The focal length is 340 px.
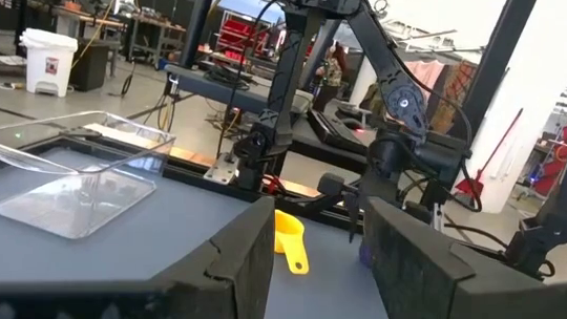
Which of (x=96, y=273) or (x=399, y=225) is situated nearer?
(x=399, y=225)

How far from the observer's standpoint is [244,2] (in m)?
4.424

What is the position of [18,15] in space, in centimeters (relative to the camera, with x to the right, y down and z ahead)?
(-281.3, -153.3, 358.7)

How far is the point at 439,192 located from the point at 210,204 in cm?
43.4

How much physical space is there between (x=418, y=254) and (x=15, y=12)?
5016 mm

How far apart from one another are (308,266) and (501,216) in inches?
163.10

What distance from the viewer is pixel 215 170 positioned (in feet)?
2.317

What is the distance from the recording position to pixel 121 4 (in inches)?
182.67

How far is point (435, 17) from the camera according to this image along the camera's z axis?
14.556 ft

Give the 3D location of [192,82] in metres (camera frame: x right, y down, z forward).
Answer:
(-0.282, -0.240, 1.055)

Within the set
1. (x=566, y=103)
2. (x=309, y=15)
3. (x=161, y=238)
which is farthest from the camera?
(x=566, y=103)

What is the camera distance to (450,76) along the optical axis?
4127 millimetres

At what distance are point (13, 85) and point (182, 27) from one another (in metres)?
2.261

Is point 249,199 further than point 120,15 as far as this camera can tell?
No

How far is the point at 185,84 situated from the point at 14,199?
0.716m

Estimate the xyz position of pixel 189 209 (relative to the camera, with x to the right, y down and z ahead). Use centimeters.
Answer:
(-15.5, 8.2, 56.5)

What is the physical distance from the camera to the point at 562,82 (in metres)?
3.588

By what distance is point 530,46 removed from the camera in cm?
357.3

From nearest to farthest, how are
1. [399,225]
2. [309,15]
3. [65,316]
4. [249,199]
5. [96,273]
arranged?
[65,316] < [399,225] < [96,273] < [309,15] < [249,199]

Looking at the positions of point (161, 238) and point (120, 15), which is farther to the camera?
point (120, 15)

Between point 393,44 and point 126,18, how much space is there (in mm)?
5144

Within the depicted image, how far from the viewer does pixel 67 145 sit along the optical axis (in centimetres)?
63.5

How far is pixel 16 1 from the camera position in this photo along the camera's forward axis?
3.508 metres
